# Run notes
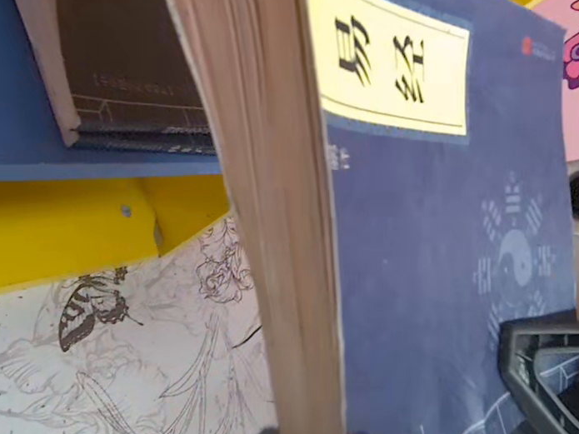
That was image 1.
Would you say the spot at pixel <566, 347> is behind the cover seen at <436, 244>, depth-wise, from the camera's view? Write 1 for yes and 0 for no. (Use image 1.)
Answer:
1
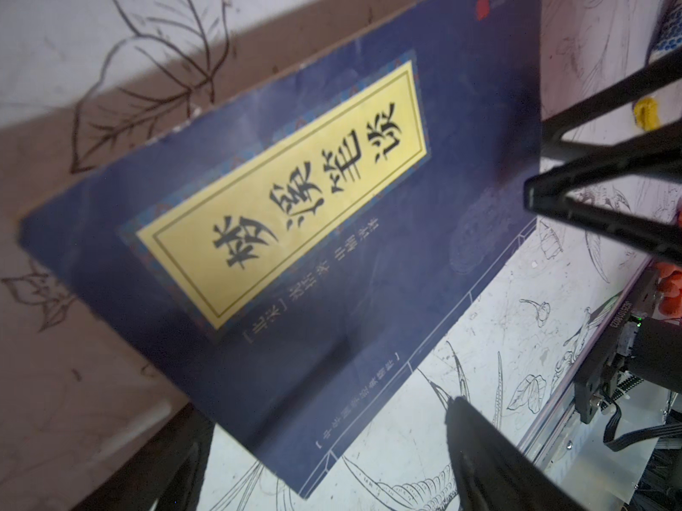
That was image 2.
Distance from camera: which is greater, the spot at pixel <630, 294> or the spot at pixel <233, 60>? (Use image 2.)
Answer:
The spot at pixel <630, 294> is more distant.
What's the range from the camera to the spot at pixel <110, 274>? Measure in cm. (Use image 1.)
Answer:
Roughly 40.8 cm.
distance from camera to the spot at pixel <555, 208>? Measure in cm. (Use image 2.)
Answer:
Looks like 12.7 cm.
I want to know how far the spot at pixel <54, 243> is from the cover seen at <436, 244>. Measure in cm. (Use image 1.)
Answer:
It's about 28.8 cm.
